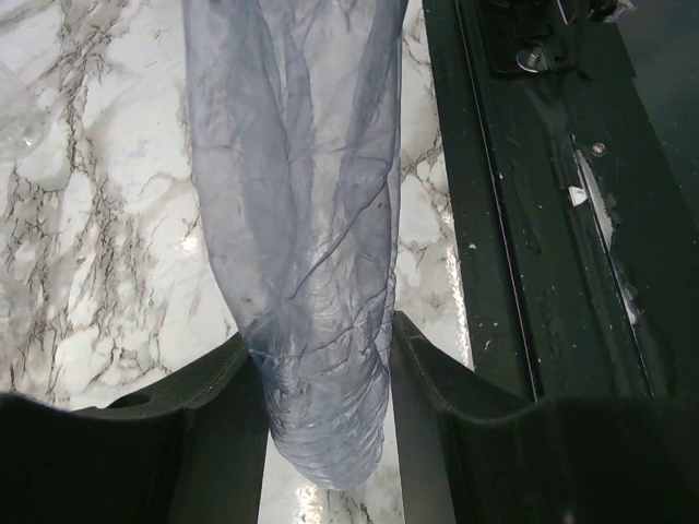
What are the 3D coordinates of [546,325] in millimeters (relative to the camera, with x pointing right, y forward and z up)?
(124, 272, -37)

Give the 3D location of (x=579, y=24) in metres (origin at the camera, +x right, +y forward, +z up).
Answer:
(0.197, 0.366, 0.210)

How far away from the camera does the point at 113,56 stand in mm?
404

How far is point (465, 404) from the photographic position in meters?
0.071

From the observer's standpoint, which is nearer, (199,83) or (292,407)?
(199,83)

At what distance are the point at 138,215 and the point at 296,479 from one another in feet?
0.737

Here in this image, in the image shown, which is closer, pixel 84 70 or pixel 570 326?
pixel 570 326

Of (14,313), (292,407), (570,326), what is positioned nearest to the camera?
(292,407)

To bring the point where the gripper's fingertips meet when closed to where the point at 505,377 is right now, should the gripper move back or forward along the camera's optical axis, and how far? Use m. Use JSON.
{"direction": "forward", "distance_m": 0.114}

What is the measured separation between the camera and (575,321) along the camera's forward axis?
0.271 m

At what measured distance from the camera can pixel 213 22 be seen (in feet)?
0.226

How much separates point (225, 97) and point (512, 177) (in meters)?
0.287

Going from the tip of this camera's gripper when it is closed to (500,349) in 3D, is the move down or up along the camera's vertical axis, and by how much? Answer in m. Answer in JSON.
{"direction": "down", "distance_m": 0.034}

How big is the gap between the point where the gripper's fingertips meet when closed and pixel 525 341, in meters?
0.173

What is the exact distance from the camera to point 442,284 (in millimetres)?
286

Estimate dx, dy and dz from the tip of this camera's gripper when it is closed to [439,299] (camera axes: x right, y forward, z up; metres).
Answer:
(0.064, 0.133, -0.003)

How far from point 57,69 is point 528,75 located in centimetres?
43.1

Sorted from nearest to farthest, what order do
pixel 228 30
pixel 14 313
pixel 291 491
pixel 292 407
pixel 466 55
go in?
1. pixel 228 30
2. pixel 292 407
3. pixel 291 491
4. pixel 14 313
5. pixel 466 55

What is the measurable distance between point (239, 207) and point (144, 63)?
401 mm

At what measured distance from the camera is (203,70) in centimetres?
7.2

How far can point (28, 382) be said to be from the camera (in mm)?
278

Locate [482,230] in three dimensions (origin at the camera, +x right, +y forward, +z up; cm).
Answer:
(9.3, 30.7, 2.6)

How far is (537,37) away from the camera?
0.364 metres

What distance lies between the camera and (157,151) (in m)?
0.351

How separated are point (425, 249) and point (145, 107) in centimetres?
27.6

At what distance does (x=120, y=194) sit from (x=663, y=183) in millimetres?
407
